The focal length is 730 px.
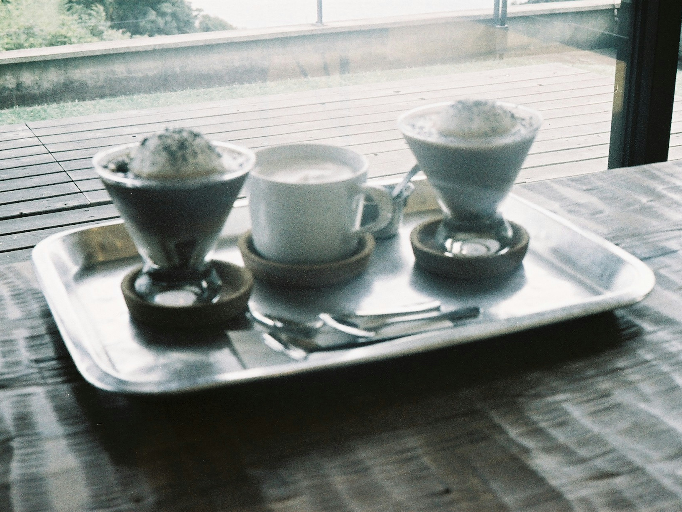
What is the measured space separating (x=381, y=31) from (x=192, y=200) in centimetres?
137

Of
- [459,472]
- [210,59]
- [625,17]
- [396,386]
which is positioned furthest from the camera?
[210,59]

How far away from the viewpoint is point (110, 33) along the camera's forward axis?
150 cm

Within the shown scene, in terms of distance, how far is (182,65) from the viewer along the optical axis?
1.64 metres

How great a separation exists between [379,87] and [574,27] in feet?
1.71

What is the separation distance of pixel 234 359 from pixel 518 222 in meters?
0.32

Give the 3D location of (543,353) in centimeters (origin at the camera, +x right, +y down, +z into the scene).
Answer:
(13, 6, 46)

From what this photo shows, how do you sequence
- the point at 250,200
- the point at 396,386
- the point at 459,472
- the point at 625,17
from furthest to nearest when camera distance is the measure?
the point at 625,17, the point at 250,200, the point at 396,386, the point at 459,472

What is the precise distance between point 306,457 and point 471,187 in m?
0.25

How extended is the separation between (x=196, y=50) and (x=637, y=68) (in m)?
0.93

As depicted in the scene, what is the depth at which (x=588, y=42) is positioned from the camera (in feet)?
5.01

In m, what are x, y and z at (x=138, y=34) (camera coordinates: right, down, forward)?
(-0.43, -0.47, 1.55)

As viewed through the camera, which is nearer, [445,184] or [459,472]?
[459,472]

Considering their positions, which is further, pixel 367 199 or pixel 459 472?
pixel 367 199

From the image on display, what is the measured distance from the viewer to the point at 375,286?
1.80 feet

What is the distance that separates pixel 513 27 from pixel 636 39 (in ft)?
1.05

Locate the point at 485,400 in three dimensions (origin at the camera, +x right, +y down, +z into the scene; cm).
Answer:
(8, 8, 41)

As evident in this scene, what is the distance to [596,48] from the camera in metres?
1.53

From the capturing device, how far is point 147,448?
14.9 inches

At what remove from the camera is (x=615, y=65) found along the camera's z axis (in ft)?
4.74

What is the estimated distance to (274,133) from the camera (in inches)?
69.2

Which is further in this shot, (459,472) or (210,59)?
(210,59)

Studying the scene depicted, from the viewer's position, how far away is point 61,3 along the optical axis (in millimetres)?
1446
